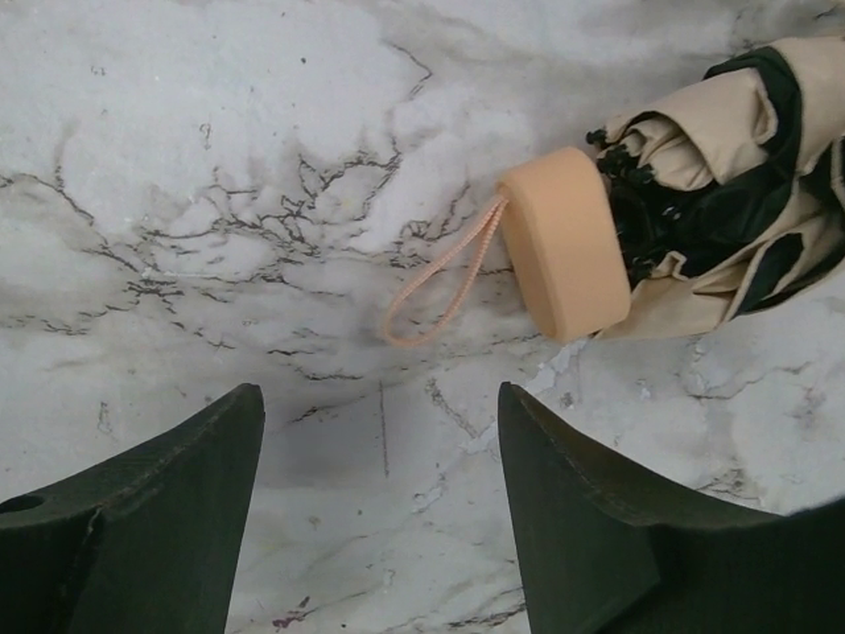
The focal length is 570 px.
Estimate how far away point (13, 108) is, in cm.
15.1
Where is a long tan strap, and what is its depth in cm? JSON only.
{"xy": [485, 225], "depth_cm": 16.4}
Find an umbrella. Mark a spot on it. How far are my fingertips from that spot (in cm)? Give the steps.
Where the fingertips would meet: at (378, 395), depth ~ 14.9 cm
Umbrella: at (753, 181), depth ~ 14.3 cm
Forward = object depth - fingertip depth = 14.3 - 14.9 = -0.6 cm
Right of the fingertips ~ 9.4 cm
Down from the fingertips ~ -5.4 cm
Total distance = sqrt(forward**2 + right**2 + down**2) = sqrt((-0.6)**2 + 9.4**2 + (-5.4)**2) = 10.9 cm
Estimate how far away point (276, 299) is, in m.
0.17
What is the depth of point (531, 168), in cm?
15.5
